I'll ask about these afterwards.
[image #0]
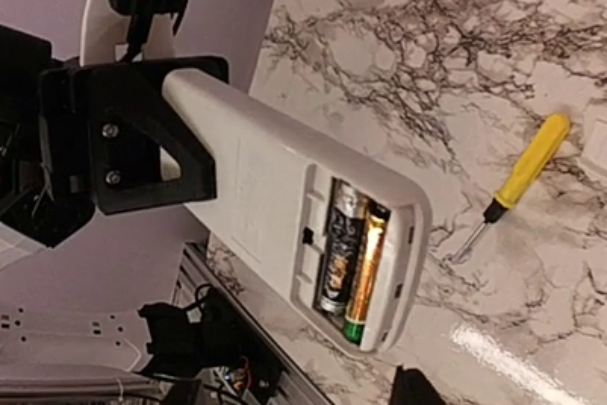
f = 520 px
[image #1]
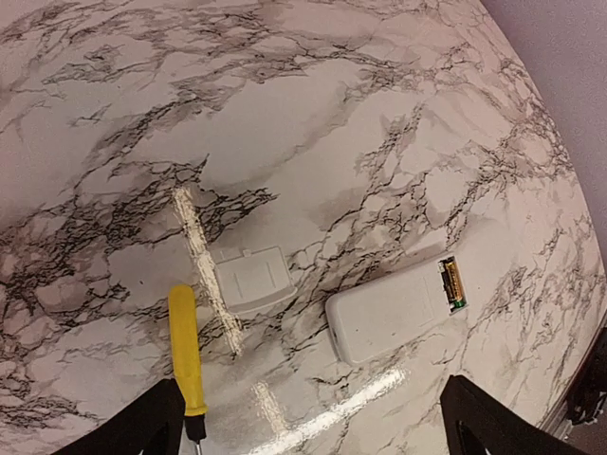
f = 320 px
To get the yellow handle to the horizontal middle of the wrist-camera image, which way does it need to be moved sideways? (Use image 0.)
left
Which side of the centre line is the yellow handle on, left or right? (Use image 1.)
left
